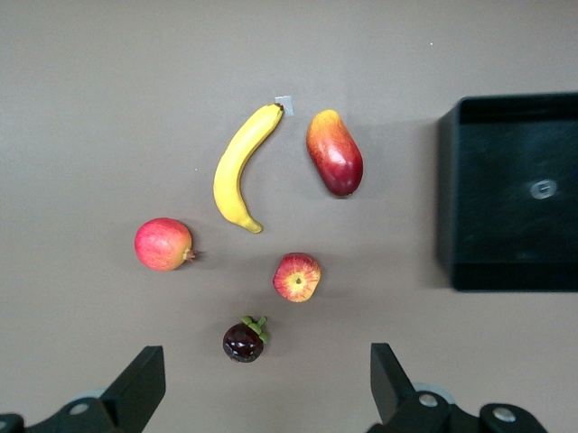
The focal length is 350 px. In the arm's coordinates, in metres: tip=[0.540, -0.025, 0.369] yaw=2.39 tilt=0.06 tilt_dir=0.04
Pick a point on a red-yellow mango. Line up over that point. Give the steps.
Red-yellow mango: at (334, 154)
Going straight down, the gripper lands at: (296, 228)
Error right in the image ≈ 0.055 m
Error up in the image ≈ 0.107 m
Image right, in the arm's axes = (cos(yaw), sin(yaw)) = (cos(2.39), sin(2.39)) = (-0.731, 0.683)
Image up, in the arm's axes = (-sin(yaw), cos(yaw)) = (-0.683, -0.731)
Move = error right × image right + error up × image up = 0.055 × (-0.731, 0.683) + 0.107 × (-0.683, -0.731) = (-0.113, -0.041) m
Goal = tip + move = (0.540, -0.025) + (-0.113, -0.041) = (0.427, -0.066) m
Distance to move = √((-0.113)² + (-0.041)²) = 0.120 m
Lined up before the move (within 0.02 m)? 0.120 ≥ 0.02, so no
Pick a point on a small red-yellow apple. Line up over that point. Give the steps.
Small red-yellow apple: at (295, 276)
Going straight down, the gripper lands at: (296, 228)
Error right in the image ≈ 0.000 m
Error up in the image ≈ -0.059 m
Image right, in the arm's axes = (cos(yaw), sin(yaw)) = (cos(2.39), sin(2.39)) = (-0.731, 0.683)
Image up, in the arm's axes = (-sin(yaw), cos(yaw)) = (-0.683, -0.731)
Move = error right × image right + error up × image up = 0.000 × (-0.731, 0.683) + (-0.059) × (-0.683, -0.731) = (0.040, 0.043) m
Goal = tip + move = (0.540, -0.025) + (0.040, 0.043) = (0.580, 0.018) m
Distance to move = √(0.040² + 0.043²) = 0.059 m
Lined up before the move (within 0.02 m)? 0.059 ≥ 0.02, so no
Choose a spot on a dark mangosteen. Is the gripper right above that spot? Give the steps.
Dark mangosteen: at (244, 340)
Going straight down, the gripper lands at: (296, 228)
Error right in the image ≈ -0.078 m
Error up in the image ≈ -0.159 m
Image right, in the arm's axes = (cos(yaw), sin(yaw)) = (cos(2.39), sin(2.39)) = (-0.731, 0.683)
Image up, in the arm's axes = (-sin(yaw), cos(yaw)) = (-0.683, -0.731)
Move = error right × image right + error up × image up = -0.078 × (-0.731, 0.683) + (-0.159) × (-0.683, -0.731) = (0.166, 0.063) m
Goal = tip + move = (0.540, -0.025) + (0.166, 0.063) = (0.706, 0.038) m
Distance to move = √(0.166² + 0.063²) = 0.178 m
Lined up (within 0.02 m)? 0.178 ≥ 0.02, so no
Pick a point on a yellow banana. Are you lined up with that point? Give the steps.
Yellow banana: at (238, 167)
Going straight down, the gripper lands at: (296, 228)
Error right in the image ≈ -0.078 m
Error up in the image ≈ 0.094 m
Image right, in the arm's axes = (cos(yaw), sin(yaw)) = (cos(2.39), sin(2.39)) = (-0.731, 0.683)
Image up, in the arm's axes = (-sin(yaw), cos(yaw)) = (-0.683, -0.731)
Move = error right × image right + error up × image up = -0.078 × (-0.731, 0.683) + 0.094 × (-0.683, -0.731) = (-0.007, -0.122) m
Goal = tip + move = (0.540, -0.025) + (-0.007, -0.122) = (0.533, -0.147) m
Distance to move = √((-0.007)² + (-0.122)²) = 0.122 m
Lined up (within 0.02 m)? 0.122 ≥ 0.02, so no
